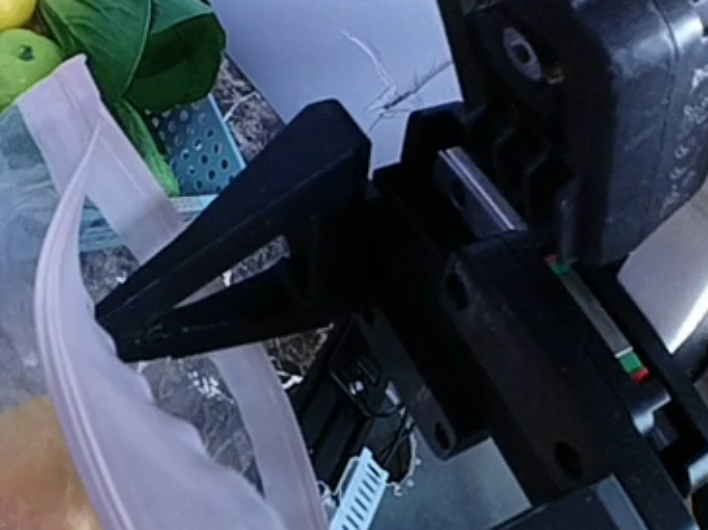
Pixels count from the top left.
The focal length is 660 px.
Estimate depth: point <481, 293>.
12.3 centimetres
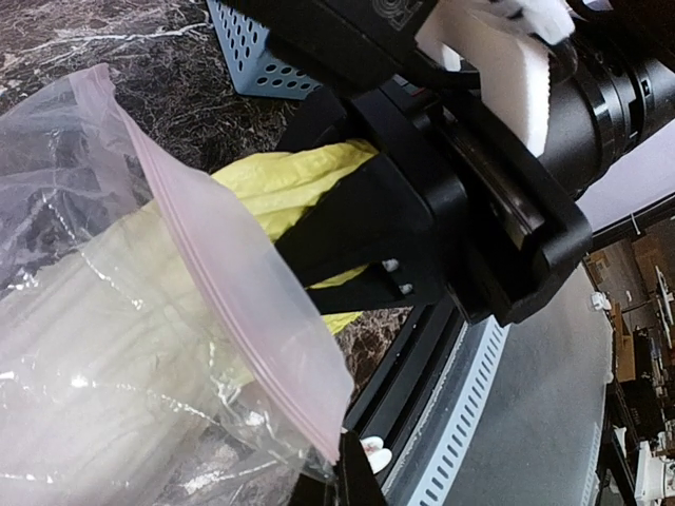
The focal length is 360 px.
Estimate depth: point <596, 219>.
60.6 centimetres
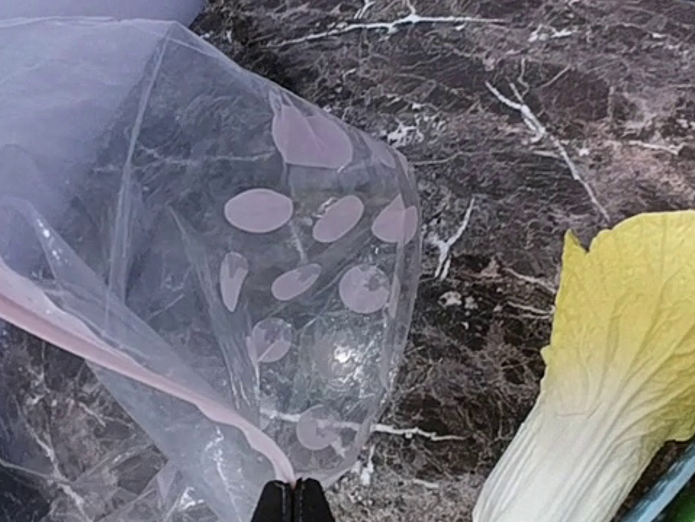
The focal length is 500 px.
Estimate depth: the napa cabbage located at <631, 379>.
21.1 centimetres
